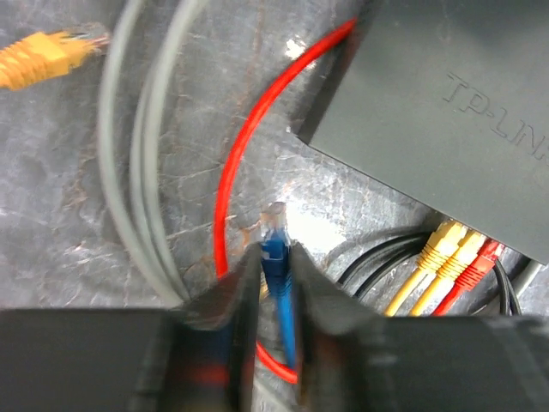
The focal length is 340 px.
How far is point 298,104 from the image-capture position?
16.7 cm

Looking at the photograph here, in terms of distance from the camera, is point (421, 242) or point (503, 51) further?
point (421, 242)

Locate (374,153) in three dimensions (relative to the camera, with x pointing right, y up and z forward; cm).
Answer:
(4.2, 2.4, 15.0)

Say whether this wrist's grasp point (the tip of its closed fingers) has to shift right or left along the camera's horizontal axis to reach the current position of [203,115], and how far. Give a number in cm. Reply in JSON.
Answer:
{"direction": "left", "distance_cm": 3.4}

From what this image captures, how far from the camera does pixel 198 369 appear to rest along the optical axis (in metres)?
0.053

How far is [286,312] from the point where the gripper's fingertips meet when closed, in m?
0.034

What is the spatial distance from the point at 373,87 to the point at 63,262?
0.172m

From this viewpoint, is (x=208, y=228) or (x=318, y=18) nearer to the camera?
(x=318, y=18)

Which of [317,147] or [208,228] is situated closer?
[317,147]

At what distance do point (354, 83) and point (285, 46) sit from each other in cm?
4.2

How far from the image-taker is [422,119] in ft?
0.486

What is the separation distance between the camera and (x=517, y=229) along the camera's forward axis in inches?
6.95

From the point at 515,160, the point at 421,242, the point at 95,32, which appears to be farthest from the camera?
the point at 421,242

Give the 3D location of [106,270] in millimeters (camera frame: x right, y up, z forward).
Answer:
(-91, -33, 176)

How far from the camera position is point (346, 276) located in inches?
7.71

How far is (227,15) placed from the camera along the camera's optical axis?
0.149 meters

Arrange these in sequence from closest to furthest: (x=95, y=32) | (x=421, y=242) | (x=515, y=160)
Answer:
(x=95, y=32), (x=515, y=160), (x=421, y=242)

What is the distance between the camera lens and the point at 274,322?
0.653 ft

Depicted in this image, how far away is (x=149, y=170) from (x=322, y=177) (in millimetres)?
87

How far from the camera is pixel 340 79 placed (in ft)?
0.462

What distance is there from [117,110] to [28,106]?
37 millimetres

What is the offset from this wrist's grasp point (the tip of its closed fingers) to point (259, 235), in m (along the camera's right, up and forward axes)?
(-0.009, 0.003, 0.036)

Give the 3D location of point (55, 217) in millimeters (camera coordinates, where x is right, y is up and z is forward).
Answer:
(-110, -5, 164)

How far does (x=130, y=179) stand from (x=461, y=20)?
0.160 m

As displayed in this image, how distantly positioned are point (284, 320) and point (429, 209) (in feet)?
0.351

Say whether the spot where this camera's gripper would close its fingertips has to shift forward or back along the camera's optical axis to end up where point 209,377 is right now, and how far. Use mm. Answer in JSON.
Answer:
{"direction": "back", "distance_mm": 92}

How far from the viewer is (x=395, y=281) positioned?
20.8 centimetres
